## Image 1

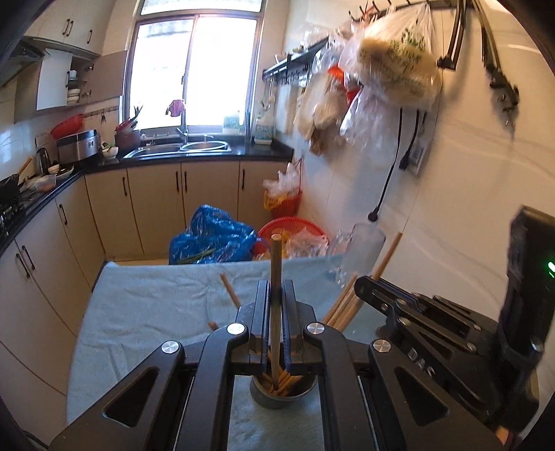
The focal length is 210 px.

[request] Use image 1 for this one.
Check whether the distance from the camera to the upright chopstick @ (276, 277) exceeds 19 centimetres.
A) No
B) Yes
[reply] A
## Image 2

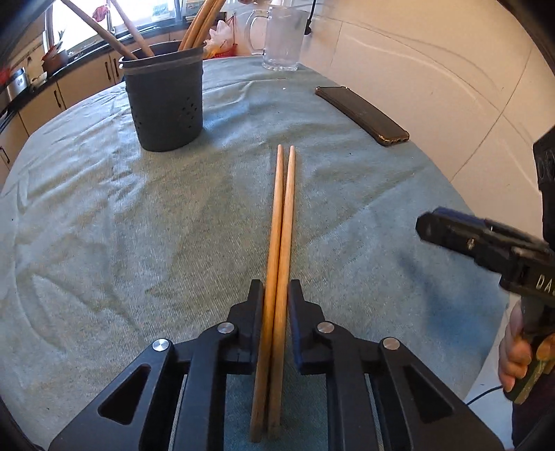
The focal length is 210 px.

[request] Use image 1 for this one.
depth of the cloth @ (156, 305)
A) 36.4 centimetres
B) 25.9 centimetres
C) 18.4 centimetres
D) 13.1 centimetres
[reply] A
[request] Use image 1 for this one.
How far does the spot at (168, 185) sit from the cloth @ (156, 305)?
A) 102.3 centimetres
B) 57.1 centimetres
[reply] A
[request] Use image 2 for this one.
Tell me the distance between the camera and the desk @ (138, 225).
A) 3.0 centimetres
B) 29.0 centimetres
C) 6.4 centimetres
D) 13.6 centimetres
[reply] D
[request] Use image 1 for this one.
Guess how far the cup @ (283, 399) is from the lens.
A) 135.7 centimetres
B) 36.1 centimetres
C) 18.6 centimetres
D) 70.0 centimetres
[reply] C
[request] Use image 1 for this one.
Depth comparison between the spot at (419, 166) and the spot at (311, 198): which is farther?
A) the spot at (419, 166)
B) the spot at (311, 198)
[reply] B
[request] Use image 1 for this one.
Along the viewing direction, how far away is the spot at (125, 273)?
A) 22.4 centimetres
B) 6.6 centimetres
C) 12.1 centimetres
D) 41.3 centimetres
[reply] D
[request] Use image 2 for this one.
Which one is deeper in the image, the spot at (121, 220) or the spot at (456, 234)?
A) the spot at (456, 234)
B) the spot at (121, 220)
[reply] B
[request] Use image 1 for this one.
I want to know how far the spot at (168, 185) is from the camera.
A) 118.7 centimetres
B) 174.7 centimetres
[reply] A
